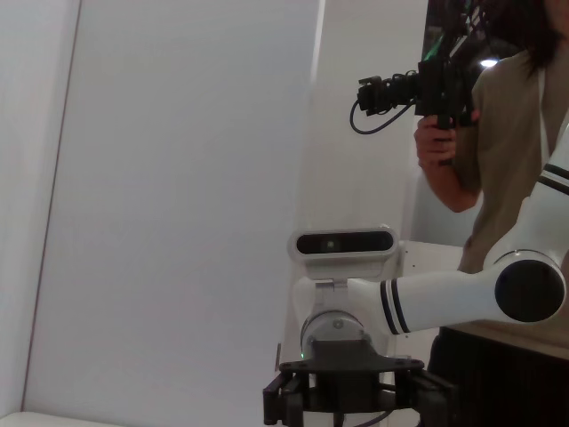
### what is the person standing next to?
the person is standing next to a robot arm.

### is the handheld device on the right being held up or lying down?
held up

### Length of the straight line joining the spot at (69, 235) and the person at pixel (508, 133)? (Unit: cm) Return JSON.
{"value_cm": 76.2}

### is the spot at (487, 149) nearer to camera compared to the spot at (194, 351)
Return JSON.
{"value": false}

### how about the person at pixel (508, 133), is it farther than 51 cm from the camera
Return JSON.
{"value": true}

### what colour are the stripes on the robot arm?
black

